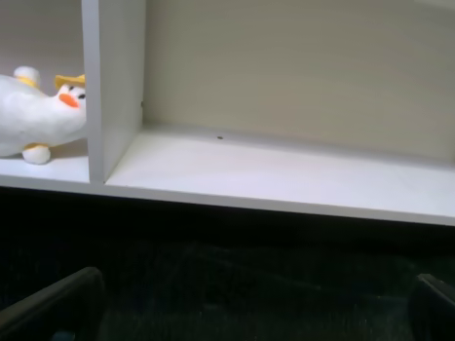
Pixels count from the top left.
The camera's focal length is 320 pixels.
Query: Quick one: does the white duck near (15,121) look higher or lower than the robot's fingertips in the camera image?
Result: Higher.
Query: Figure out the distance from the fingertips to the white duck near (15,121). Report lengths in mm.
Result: Roughly 306 mm.
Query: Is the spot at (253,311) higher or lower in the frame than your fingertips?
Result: Lower.
